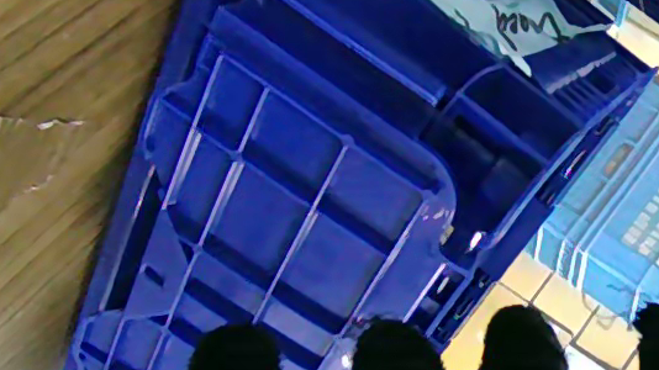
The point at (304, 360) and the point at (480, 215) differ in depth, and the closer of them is the point at (480, 215).
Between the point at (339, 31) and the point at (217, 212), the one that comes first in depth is the point at (339, 31).
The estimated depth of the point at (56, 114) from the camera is 265 millimeters.
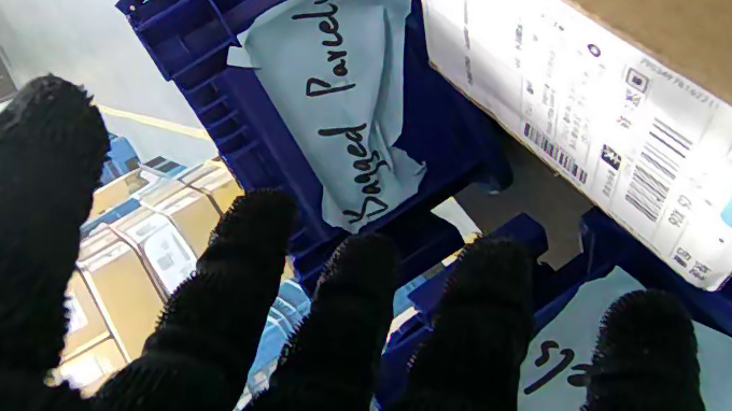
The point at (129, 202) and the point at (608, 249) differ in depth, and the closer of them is the point at (608, 249).
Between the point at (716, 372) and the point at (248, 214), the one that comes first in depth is the point at (248, 214).
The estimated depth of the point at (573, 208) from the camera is 340 millimeters.
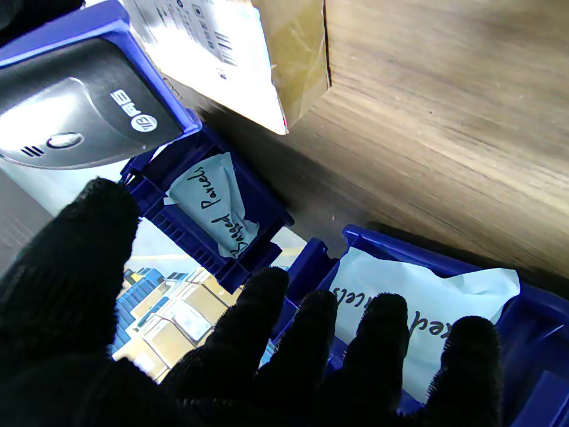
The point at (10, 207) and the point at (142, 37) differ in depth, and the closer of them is the point at (142, 37).
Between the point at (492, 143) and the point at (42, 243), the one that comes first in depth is the point at (42, 243).
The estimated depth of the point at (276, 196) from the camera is 468 millimeters.
